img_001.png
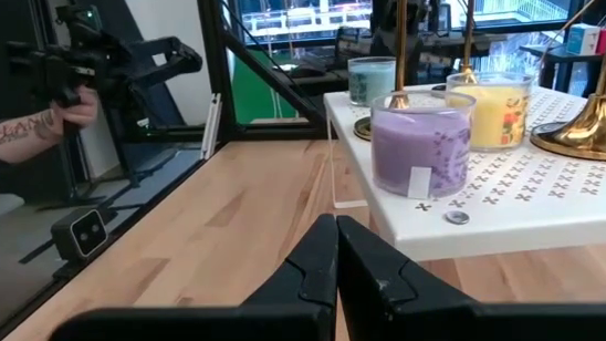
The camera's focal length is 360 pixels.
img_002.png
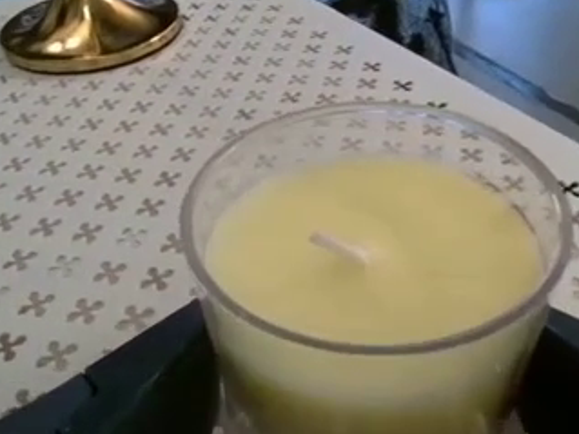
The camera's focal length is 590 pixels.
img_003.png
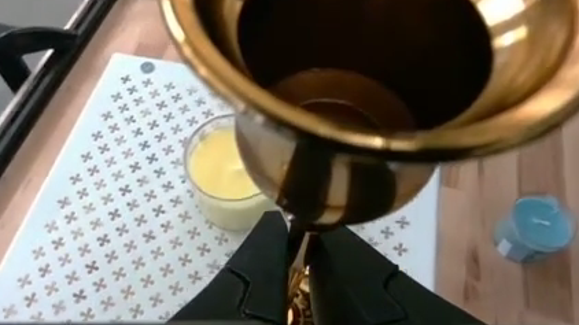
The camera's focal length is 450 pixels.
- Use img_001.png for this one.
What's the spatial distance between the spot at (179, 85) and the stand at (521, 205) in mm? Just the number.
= 3882
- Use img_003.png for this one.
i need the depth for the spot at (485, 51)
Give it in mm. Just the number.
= 83
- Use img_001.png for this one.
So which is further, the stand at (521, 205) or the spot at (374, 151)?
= spot at (374, 151)
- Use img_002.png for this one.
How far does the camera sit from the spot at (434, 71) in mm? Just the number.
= 188
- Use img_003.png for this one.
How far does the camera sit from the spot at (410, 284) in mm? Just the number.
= 71
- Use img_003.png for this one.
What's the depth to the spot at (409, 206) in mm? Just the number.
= 254
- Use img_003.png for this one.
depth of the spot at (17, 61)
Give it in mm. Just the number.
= 484
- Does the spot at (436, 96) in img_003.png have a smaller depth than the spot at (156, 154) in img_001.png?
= Yes
